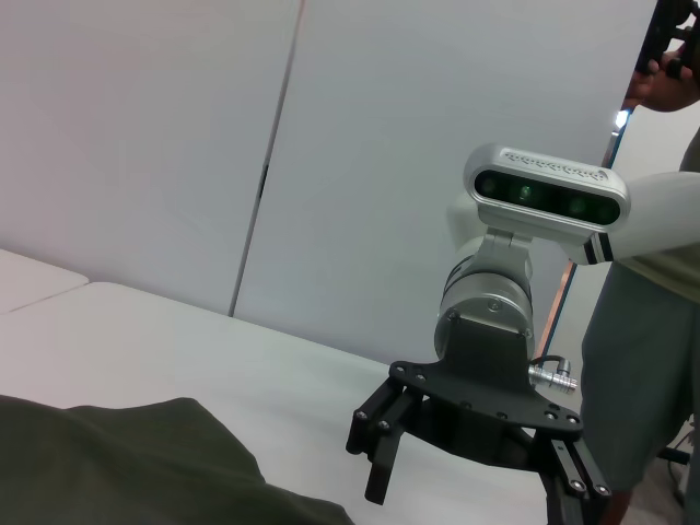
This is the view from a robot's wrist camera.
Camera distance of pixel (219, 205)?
83.3 centimetres.

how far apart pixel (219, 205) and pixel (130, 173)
11.9 centimetres.

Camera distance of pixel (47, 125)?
84.3 centimetres.

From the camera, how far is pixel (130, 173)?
84.0 centimetres.

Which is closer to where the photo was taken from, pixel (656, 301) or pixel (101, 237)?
Pixel (101, 237).

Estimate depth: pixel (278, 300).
84.5 centimetres.

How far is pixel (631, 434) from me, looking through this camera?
112.1 centimetres.

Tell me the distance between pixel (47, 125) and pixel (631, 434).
100.5 centimetres.

